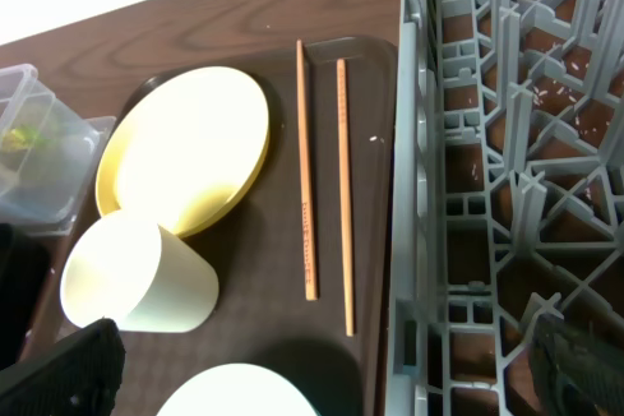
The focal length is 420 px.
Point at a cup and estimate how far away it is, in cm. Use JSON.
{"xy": [138, 281], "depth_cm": 25.0}
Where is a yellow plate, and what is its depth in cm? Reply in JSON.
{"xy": [184, 155], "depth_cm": 39.5}
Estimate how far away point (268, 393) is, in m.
0.236
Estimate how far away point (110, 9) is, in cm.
59.3
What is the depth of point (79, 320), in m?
0.241
